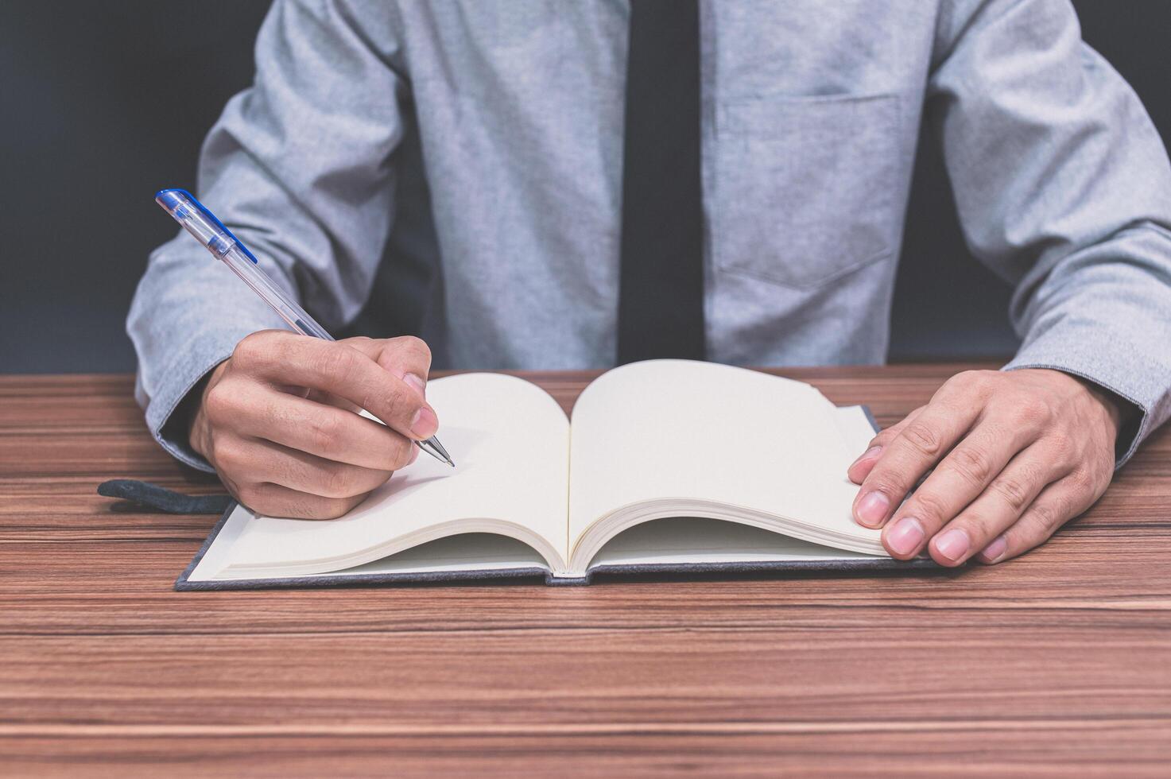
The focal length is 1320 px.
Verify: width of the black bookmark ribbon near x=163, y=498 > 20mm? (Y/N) N
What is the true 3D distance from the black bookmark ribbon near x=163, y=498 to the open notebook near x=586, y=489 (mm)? 160mm
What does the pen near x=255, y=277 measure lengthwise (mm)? 145mm
